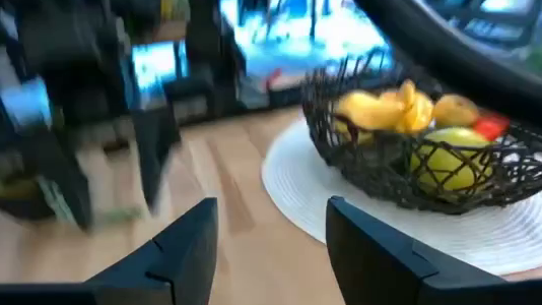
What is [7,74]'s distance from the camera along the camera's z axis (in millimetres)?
430

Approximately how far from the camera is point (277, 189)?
1.332 feet

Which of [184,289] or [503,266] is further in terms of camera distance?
[503,266]

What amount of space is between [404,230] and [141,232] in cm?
28.0

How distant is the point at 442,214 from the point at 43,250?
0.429 metres

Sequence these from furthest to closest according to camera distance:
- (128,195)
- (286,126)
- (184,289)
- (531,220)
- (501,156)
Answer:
(286,126)
(128,195)
(531,220)
(501,156)
(184,289)

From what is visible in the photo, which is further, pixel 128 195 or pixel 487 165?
pixel 128 195

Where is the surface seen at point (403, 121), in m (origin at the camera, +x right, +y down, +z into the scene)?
(0.145, -0.034, 0.373)

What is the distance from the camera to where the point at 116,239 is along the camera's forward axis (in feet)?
1.147

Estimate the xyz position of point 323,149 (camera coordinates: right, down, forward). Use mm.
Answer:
(58, -3, 374)

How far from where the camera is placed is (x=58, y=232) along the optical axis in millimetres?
362

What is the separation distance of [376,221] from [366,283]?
0.017 m

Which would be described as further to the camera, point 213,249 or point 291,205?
point 291,205

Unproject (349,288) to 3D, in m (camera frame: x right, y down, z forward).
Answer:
(0.021, 0.037, 0.089)

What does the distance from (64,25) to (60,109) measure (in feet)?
0.184

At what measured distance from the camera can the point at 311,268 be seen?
0.308m

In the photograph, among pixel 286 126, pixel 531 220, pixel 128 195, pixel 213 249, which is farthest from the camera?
pixel 286 126

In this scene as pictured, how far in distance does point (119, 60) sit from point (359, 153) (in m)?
0.238

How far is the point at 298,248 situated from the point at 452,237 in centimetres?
14.9

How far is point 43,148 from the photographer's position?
223mm

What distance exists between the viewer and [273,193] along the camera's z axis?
1.315ft

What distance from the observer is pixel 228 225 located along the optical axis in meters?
0.362

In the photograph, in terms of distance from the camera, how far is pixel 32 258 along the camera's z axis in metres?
0.328
